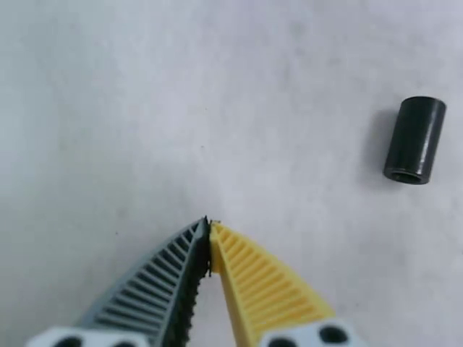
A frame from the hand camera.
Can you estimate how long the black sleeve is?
approximately 0.038 m
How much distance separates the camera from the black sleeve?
approximately 0.135 m
